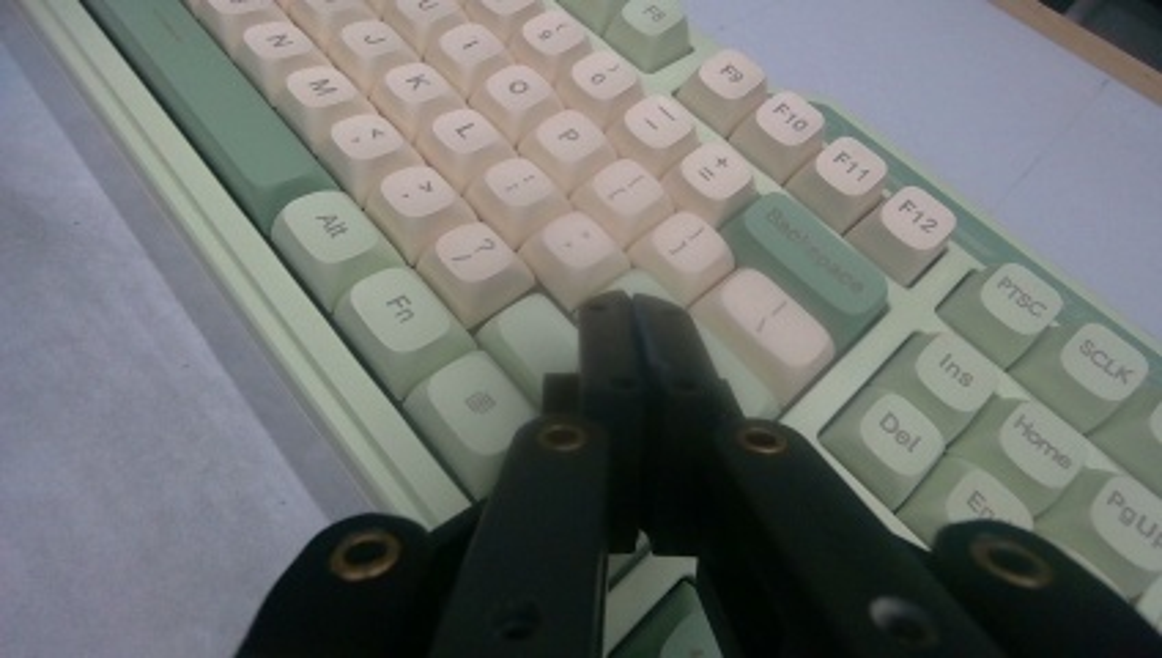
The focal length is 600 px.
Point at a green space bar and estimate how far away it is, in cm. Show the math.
Pixel: (267, 171)
Edges: (176, 121), (238, 72)
Apparent size = sqrt((238 - 176)^2 + (121 - 72)^2) = 79 px
Physical size: about 1.7 cm
Depth = focal length * physical size / apparent size = 600 * 1.7 / 79 = 12.9 cm
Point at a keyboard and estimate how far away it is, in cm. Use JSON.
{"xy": [434, 165], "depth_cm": 13.2}
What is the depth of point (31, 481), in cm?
10.8
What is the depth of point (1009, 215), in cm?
20.4
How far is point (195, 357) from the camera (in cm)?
12.5
